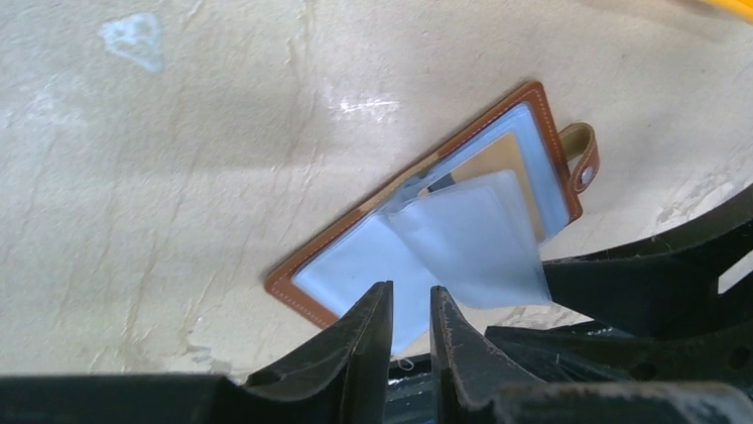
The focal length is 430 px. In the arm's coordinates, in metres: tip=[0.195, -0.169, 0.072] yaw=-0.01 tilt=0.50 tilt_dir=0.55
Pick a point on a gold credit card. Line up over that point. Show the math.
Gold credit card: pixel (500, 156)
Going straight down, the gripper lands at: (354, 199)
Gap right in the image ≈ 0.071 m
Gap up in the image ≈ 0.012 m
Image right, in the arm's axes = (cos(yaw), sin(yaw)) = (cos(-0.01), sin(-0.01)) = (1.000, -0.010)
Image up, in the arm's axes = (-sin(yaw), cos(yaw)) = (0.010, 1.000)
Move = gap right * image right + gap up * image up = 0.071 * (1.000, -0.010) + 0.012 * (0.010, 1.000) = (0.071, 0.011) m
New position = tip + move = (0.195, -0.169) + (0.071, 0.011) = (0.266, -0.158) m
Distance to move = sqrt(0.071^2 + 0.011^2) = 0.072 m
Lined up to begin with (within 0.02 m)? 0.072 >= 0.02, so no
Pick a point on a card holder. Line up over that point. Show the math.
Card holder: pixel (357, 241)
Going straight down, the gripper lands at: (354, 199)
Gap right in the image ≈ -0.003 m
Gap up in the image ≈ -0.019 m
Image right, in the arm's axes = (cos(yaw), sin(yaw)) = (cos(-0.01), sin(-0.01)) = (1.000, -0.010)
Image up, in the arm's axes = (-sin(yaw), cos(yaw)) = (0.010, 1.000)
Move = gap right * image right + gap up * image up = -0.003 * (1.000, -0.010) + (-0.019) * (0.010, 1.000) = (-0.003, -0.019) m
New position = tip + move = (0.195, -0.169) + (-0.003, -0.019) = (0.192, -0.188) m
Distance to move = sqrt((-0.003)^2 + (-0.019)^2) = 0.019 m
Lined up to begin with (within 0.02 m)? 0.019 < 0.02, so yes
